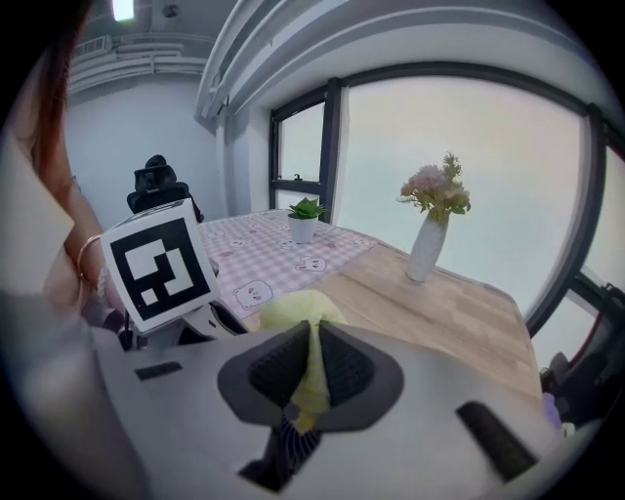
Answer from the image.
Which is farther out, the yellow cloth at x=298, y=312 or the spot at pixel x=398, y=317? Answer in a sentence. Of the two, the yellow cloth at x=298, y=312 and the spot at pixel x=398, y=317, the farther is the spot at pixel x=398, y=317.
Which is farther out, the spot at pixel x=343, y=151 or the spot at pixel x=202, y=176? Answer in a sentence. Of the two, the spot at pixel x=343, y=151 and the spot at pixel x=202, y=176, the farther is the spot at pixel x=202, y=176.
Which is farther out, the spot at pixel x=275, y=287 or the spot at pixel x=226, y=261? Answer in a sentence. Of the two, the spot at pixel x=275, y=287 and the spot at pixel x=226, y=261, the farther is the spot at pixel x=226, y=261.
